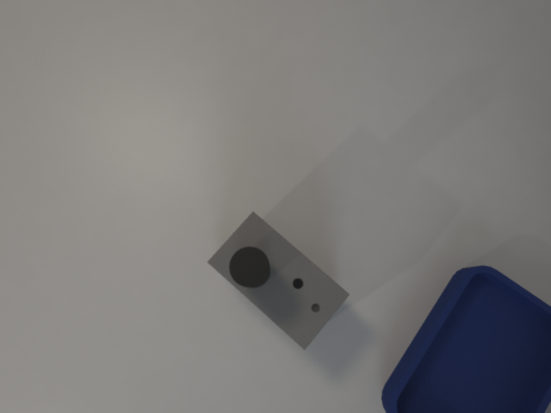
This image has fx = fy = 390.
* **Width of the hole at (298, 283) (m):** 0.009
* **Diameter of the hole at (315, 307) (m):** 0.007
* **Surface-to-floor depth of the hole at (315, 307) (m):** 0.005
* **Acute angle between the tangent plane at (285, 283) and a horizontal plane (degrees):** 0
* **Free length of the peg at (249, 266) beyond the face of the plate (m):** 0.047
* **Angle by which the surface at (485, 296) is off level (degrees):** 0
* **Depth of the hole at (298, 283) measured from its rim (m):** 0.012
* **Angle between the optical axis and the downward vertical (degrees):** 12
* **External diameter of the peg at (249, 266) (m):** 0.029
